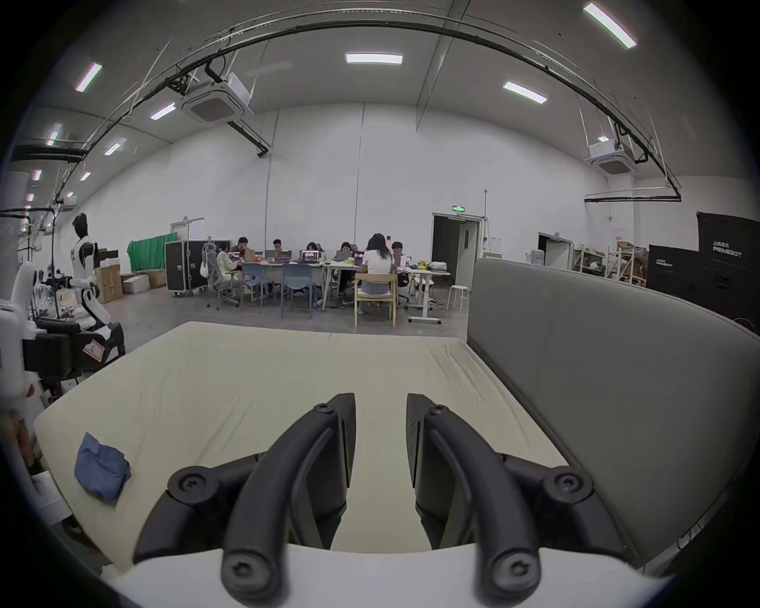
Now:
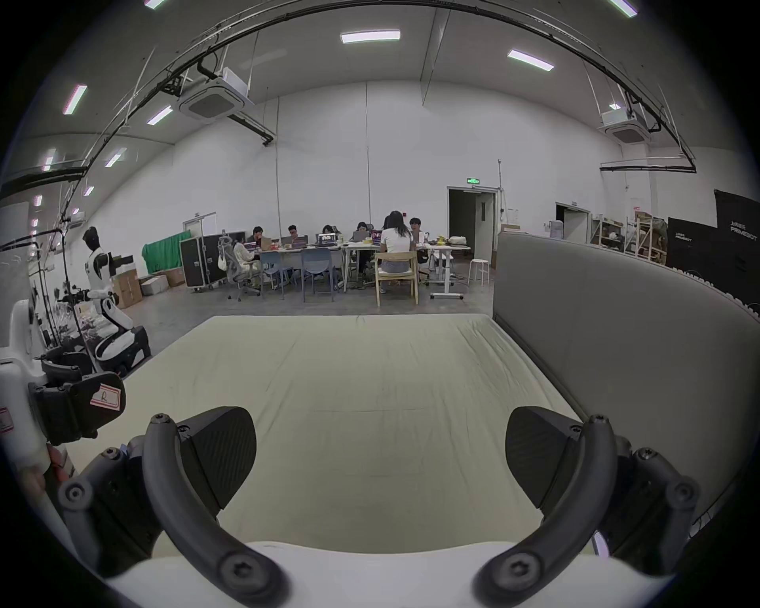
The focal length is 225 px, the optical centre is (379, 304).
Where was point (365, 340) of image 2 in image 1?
[336, 356]
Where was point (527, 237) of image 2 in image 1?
[504, 262]
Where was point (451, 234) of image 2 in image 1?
[433, 259]
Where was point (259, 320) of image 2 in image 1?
[233, 330]
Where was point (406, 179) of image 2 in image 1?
[393, 203]
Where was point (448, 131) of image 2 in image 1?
[438, 158]
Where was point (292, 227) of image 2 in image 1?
[277, 241]
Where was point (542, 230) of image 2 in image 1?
[523, 259]
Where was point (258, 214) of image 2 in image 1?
[245, 224]
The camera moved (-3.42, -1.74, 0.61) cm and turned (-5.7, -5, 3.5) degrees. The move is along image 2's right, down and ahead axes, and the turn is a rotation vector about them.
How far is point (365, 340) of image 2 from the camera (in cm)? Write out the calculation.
Match in image 1: (336, 356)
Lens distortion: small
Corrected for the turn = (336, 356) rotated by (5.7, 5, -3.5) degrees = (359, 334)
Shift in x = 359 - 365 = -6 px, too small to triangulate
Depth ≈ 107.4 cm
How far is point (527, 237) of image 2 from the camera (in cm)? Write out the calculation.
Match in image 1: (504, 262)
Lens distortion: too large to triangulate
Depth ≈ 84.3 cm
